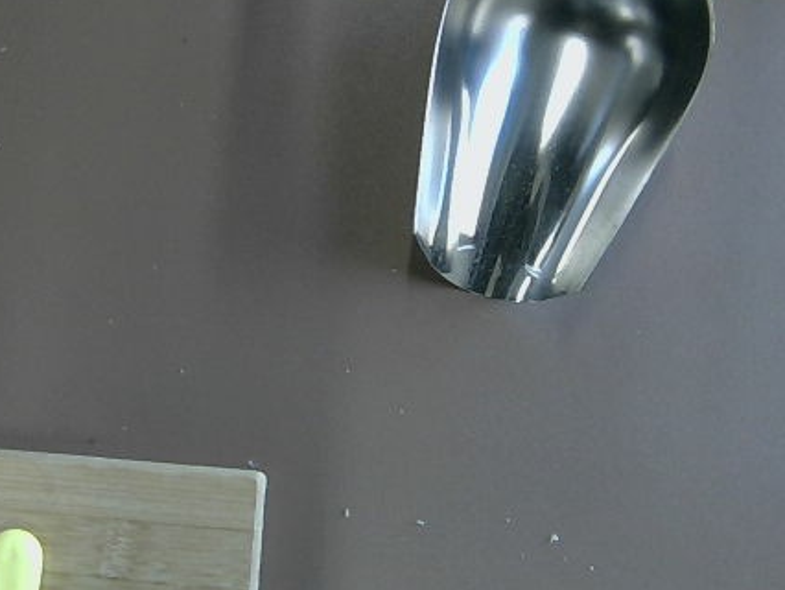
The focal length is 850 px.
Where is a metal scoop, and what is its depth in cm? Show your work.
Pixel: (559, 179)
Opposite edges: (437, 32), (698, 88)
Size in pixels = √((698 - 437)² + (88 - 32)²) = 267 px
True size ≈ 9.8 cm
Distance from the camera = focal length · true size / size in pixels = 850 · 9.8 / 267 = 31.2 cm
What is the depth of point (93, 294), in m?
0.351
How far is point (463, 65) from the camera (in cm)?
32.4
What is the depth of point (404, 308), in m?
0.344
